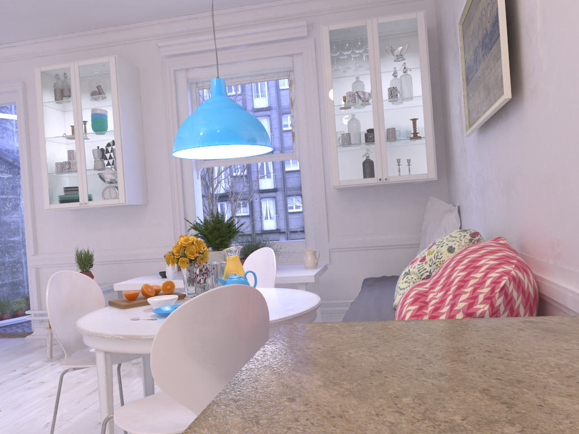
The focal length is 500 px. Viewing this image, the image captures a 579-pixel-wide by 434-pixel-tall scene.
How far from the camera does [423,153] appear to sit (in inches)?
153

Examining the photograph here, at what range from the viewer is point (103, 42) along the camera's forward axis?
4816mm

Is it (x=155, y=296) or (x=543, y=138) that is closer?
(x=543, y=138)

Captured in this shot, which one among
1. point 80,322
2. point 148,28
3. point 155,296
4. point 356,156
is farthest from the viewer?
point 148,28

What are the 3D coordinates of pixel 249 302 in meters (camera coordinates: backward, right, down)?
(-1.56, -0.12, 0.27)

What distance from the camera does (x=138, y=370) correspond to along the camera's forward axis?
3.61 m

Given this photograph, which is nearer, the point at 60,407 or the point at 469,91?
the point at 469,91

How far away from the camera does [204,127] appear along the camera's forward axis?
8.33 feet

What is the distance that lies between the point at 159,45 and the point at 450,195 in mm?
2908

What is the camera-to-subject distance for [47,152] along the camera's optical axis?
4519 mm

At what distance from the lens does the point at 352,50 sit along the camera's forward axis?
3.98 m

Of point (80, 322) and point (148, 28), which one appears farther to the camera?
point (148, 28)

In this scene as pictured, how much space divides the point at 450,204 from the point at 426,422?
369 centimetres

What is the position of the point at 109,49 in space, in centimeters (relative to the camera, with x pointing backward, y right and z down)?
(-482, -172, -161)

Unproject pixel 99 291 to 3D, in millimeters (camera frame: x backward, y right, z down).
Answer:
(-2642, -999, 395)

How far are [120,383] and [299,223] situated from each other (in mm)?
5834

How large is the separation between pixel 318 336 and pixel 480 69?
1829 millimetres

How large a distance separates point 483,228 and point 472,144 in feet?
1.66

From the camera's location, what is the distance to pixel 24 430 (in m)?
2.65

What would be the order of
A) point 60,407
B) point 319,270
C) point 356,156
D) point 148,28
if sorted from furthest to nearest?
1. point 148,28
2. point 356,156
3. point 319,270
4. point 60,407

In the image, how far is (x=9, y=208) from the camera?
580cm

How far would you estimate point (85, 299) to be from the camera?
2.57 metres

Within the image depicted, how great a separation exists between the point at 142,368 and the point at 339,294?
2.10 metres
